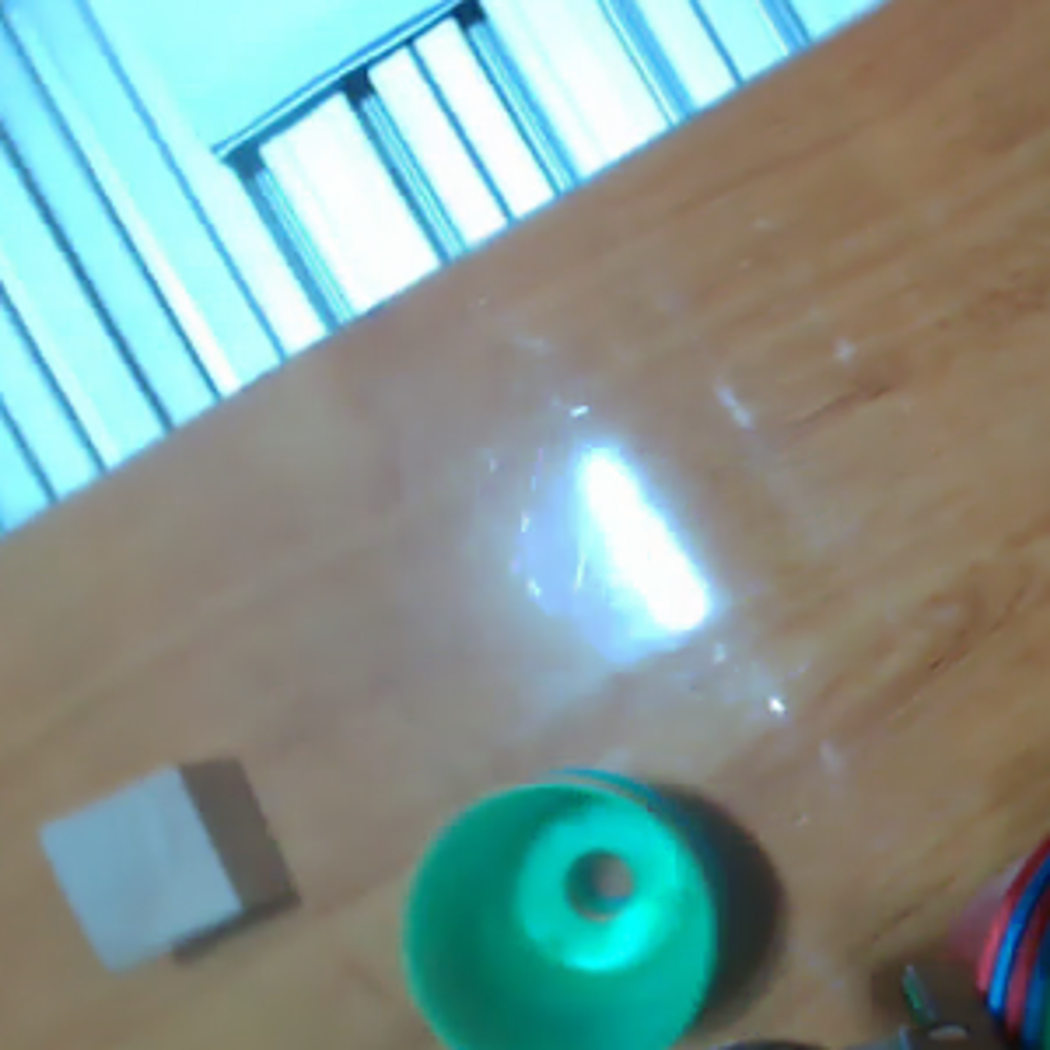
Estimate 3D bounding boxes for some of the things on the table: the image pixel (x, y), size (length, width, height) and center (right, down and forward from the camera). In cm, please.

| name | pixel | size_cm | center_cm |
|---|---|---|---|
| wooden block | [176, 859] | [5.5, 5.2, 5.3] | [-10.7, 10.8, 51.9] |

